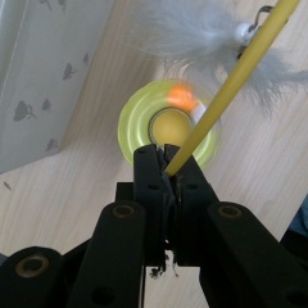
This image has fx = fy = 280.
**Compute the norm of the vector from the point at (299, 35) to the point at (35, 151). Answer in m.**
about 0.331 m

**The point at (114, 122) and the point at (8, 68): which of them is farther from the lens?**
the point at (114, 122)

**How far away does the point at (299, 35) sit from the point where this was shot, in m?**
about 0.332 m

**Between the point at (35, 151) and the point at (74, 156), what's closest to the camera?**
the point at (35, 151)

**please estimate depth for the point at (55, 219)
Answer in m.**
about 0.402 m

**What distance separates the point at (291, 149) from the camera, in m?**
about 0.357 m

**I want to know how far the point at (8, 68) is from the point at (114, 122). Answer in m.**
about 0.186 m

